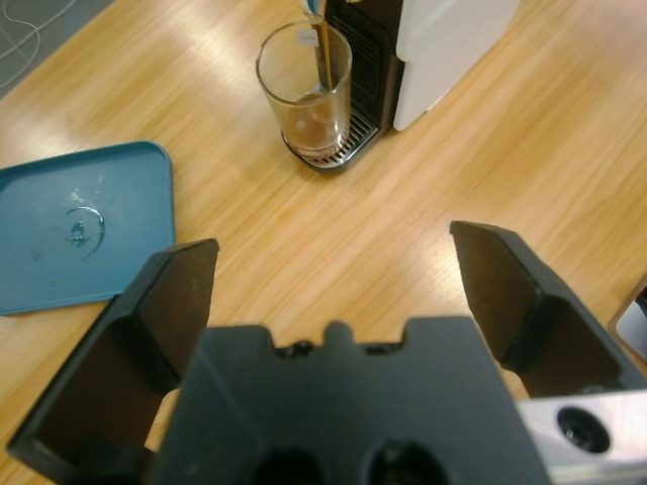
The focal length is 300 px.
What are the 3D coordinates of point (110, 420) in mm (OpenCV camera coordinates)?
(-49, 36, 66)

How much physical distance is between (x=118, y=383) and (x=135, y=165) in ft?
1.12

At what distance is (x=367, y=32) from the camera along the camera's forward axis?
0.703 feet

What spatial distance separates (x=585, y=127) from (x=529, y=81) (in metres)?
0.08

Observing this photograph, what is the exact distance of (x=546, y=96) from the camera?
322 millimetres

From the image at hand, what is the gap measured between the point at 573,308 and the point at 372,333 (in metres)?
0.23

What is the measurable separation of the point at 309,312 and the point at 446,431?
0.26 meters

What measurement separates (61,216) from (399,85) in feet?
1.24

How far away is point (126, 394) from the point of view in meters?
0.07

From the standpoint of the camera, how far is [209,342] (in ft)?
0.18

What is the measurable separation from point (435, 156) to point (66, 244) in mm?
407

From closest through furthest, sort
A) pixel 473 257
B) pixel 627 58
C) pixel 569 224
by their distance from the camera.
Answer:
pixel 473 257, pixel 569 224, pixel 627 58

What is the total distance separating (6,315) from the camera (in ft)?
1.01

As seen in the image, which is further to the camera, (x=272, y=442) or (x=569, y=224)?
(x=569, y=224)

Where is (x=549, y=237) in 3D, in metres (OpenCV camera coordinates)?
(0.215, -0.024, 0.294)

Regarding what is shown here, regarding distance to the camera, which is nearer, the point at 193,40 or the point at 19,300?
the point at 19,300

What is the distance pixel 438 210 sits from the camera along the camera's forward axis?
0.31m

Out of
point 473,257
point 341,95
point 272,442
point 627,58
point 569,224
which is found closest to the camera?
point 272,442

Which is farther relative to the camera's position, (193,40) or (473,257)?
(193,40)

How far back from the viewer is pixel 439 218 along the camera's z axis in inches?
11.98

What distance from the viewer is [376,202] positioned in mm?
312

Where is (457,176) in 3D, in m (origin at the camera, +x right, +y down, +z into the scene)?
(0.132, -0.089, 0.312)

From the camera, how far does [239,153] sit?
1.090ft
